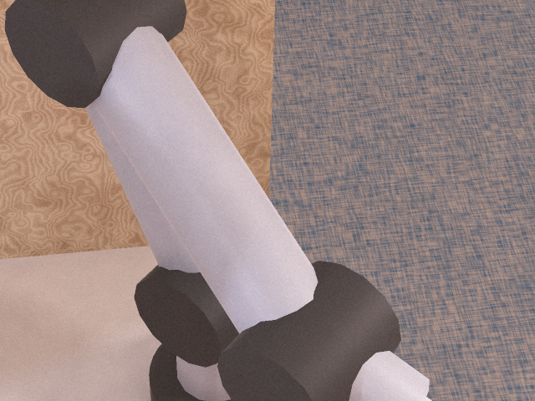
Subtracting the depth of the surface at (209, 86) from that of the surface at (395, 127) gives 55.2 in.
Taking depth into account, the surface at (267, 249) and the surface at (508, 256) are 58.3 in apart.
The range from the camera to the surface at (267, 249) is 31.5 in.
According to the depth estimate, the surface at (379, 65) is 100.6 in from the camera.
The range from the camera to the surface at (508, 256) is 87.5 in.
